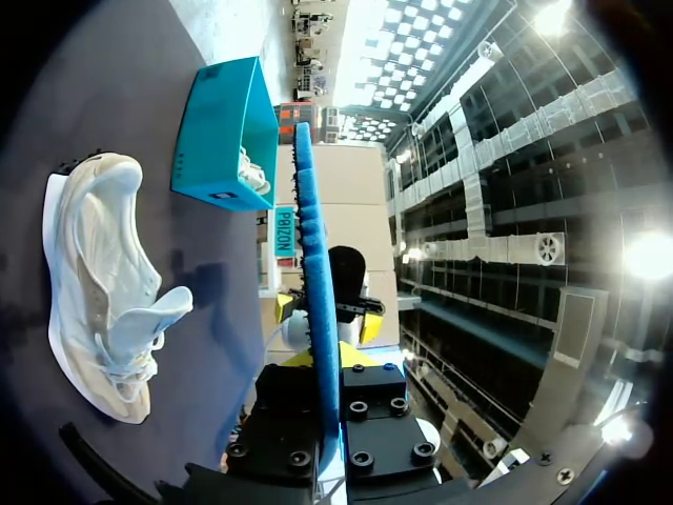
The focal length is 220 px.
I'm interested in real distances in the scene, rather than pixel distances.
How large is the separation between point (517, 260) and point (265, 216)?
16.069ft

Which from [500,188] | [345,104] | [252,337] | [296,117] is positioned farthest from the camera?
[345,104]

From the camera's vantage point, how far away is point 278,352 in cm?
208.5

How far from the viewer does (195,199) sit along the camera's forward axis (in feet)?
1.334

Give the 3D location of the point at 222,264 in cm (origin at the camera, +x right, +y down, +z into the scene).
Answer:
(-31.8, 1.9, 57.4)

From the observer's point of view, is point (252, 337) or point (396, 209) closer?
point (252, 337)

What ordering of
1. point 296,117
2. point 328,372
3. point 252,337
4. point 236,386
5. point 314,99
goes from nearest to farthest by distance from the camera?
point 328,372 < point 236,386 < point 252,337 < point 296,117 < point 314,99

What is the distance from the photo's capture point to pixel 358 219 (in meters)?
2.462

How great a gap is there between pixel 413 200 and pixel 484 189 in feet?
9.943

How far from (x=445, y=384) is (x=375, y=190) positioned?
6.234 meters

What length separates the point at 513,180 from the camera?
3705 mm

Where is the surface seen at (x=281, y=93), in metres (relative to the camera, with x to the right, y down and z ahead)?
(-1.409, -4.360, 4.577)

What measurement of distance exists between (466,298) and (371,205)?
4759 millimetres

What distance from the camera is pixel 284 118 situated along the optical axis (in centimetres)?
348.9

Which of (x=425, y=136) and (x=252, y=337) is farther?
(x=425, y=136)

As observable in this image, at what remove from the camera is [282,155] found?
8.155ft

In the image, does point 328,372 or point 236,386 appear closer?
point 328,372

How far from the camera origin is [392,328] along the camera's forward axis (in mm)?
2209

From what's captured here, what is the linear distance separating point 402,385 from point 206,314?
514 mm

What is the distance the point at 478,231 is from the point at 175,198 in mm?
5914

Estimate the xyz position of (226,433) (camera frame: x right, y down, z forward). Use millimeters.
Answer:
(-295, 481, 409)

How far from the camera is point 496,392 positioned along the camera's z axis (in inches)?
141.04

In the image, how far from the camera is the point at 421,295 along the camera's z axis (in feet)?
24.414
